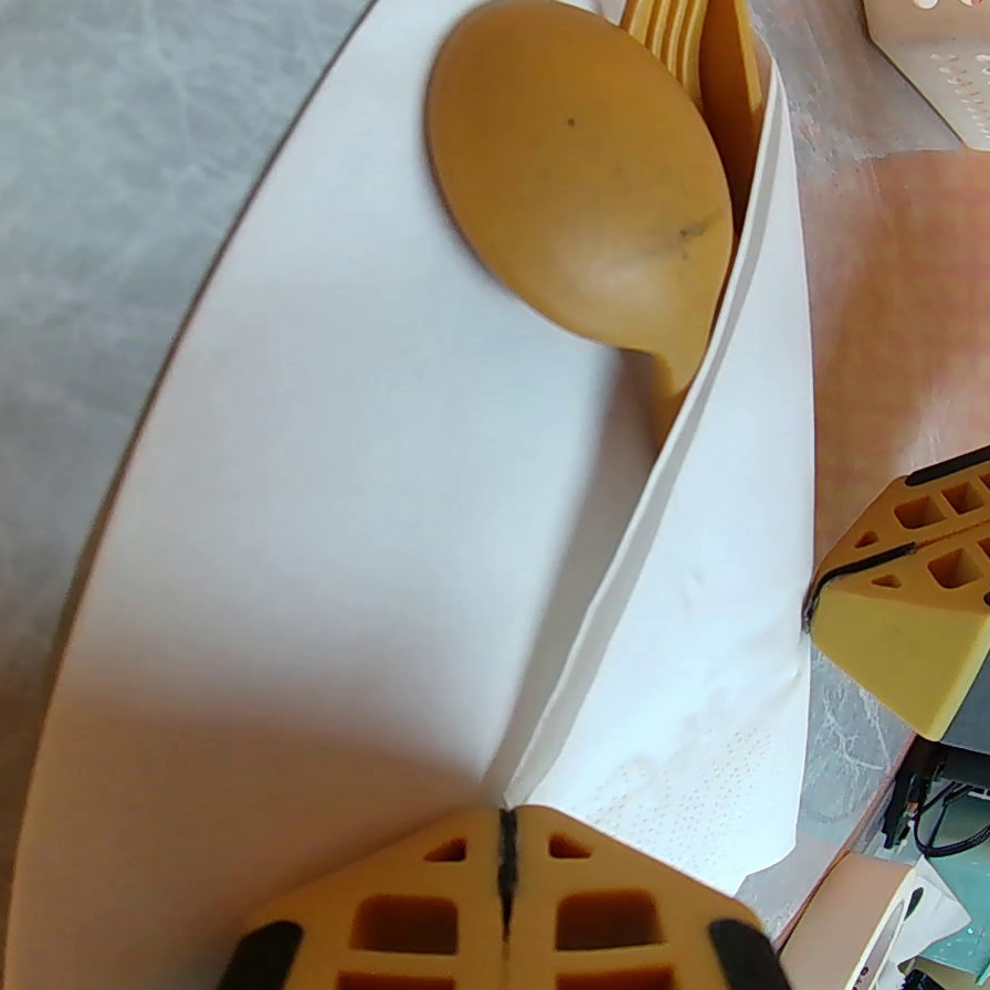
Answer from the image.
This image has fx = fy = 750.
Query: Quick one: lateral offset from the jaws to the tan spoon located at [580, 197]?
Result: right by 1.6 centimetres
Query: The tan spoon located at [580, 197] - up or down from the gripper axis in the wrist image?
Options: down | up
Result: up
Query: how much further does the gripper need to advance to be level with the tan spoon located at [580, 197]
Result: 1.4 centimetres
